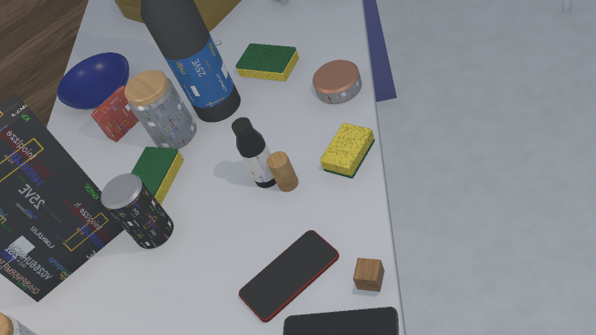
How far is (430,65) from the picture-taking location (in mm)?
2208

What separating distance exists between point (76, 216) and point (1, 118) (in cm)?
19.8

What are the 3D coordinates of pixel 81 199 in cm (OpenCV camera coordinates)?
(-33.3, 5.0, 98.7)

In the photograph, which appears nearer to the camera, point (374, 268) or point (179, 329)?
point (374, 268)

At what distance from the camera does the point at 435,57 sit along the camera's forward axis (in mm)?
2226

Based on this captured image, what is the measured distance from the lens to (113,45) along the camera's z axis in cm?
143.4

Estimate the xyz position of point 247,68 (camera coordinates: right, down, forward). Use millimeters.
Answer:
(-95, -189, 1211)

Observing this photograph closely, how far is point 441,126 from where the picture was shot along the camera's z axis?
2018 millimetres

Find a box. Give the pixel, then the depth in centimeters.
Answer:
(23, 199), 92.3 centimeters

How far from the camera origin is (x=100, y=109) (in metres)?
1.187

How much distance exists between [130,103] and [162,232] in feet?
0.767

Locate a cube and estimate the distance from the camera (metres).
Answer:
[368, 274], 0.850 metres

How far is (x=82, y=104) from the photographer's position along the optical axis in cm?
131.2

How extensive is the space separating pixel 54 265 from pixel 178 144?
292 millimetres

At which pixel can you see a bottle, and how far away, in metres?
(253, 152), 0.977 metres

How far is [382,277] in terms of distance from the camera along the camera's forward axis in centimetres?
87.3

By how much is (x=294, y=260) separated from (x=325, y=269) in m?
0.050

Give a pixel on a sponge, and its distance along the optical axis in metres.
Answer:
(267, 62), 1.204 metres

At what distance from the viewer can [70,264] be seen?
103.2cm
